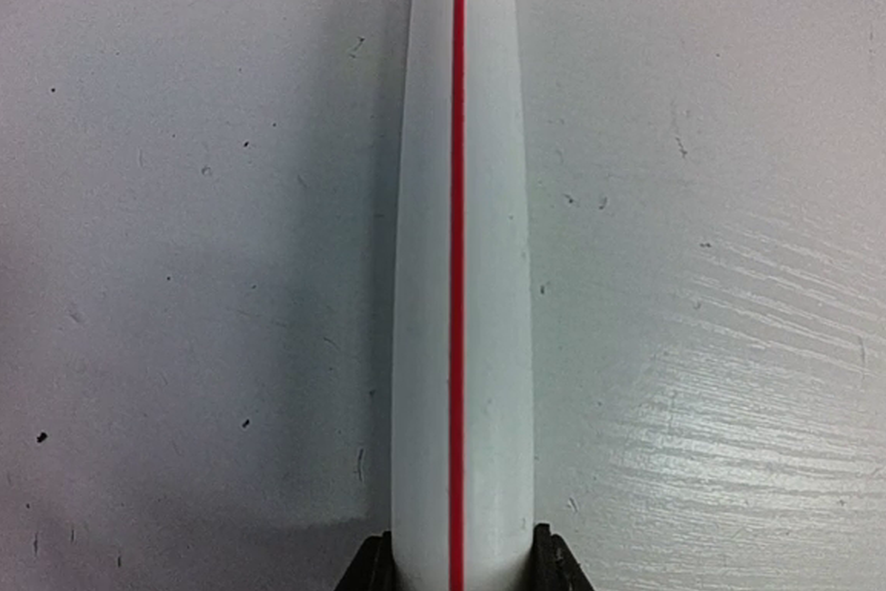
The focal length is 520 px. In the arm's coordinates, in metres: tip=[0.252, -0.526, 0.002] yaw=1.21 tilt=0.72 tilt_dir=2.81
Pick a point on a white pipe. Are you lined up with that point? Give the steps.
White pipe: pixel (498, 476)
Where the gripper would land, going straight down: (471, 550)
Error right in the image ≈ 0.006 m
Error up in the image ≈ 0.016 m
Image right, in the arm's axes = (cos(yaw), sin(yaw)) = (cos(1.21), sin(1.21)) = (0.353, 0.936)
Image up, in the arm's axes = (-sin(yaw), cos(yaw)) = (-0.936, 0.353)
Move = error right × image right + error up × image up = 0.006 × (0.353, 0.936) + 0.016 × (-0.936, 0.353) = (-0.013, 0.011) m
Goal = tip + move = (0.252, -0.526) + (-0.013, 0.011) = (0.239, -0.515) m
Distance to move = √((-0.013)² + 0.011²) = 0.017 m
Lined up (within 0.02 m)? 0.017 < 0.02, so yes
